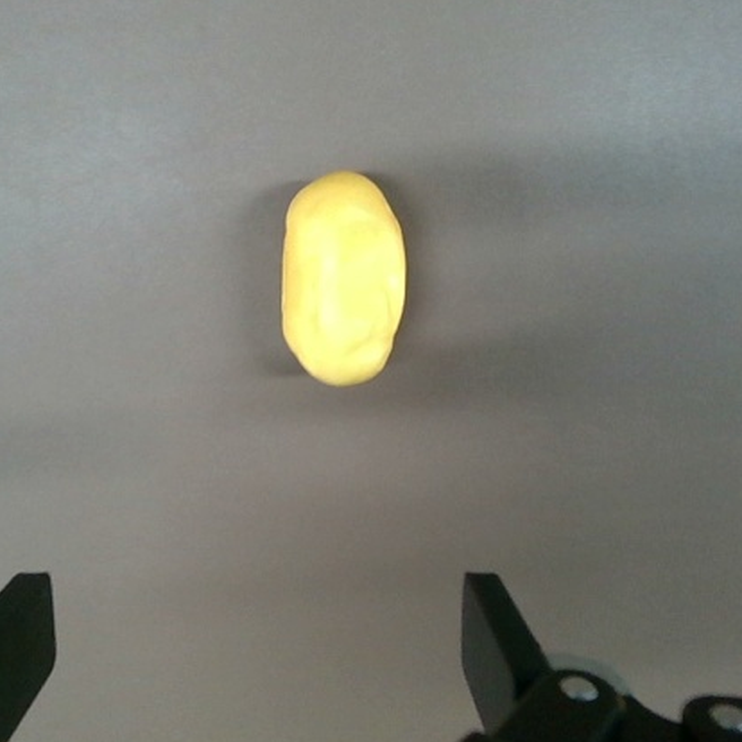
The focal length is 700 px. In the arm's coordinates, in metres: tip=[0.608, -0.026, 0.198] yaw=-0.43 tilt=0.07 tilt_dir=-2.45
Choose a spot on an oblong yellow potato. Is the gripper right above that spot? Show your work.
Oblong yellow potato: at (343, 280)
Where the gripper would land: (294, 424)
Gap right in the image ≈ 0.022 m
Gap up in the image ≈ 0.074 m
Image right, in the arm's axes = (cos(yaw), sin(yaw)) = (cos(-0.43), sin(-0.43)) = (0.909, -0.417)
Image up, in the arm's axes = (-sin(yaw), cos(yaw)) = (0.417, 0.909)
Move = gap right × image right + gap up × image up = 0.022 × (0.909, -0.417) + 0.074 × (0.417, 0.909) = (0.051, 0.058) m
Target = tip + move = (0.608, -0.026) + (0.051, 0.058) = (0.659, 0.032) m
Distance to move = √(0.051² + 0.058²) = 0.077 m
Lined up (within 0.02 m)? 0.077 ≥ 0.02, so no
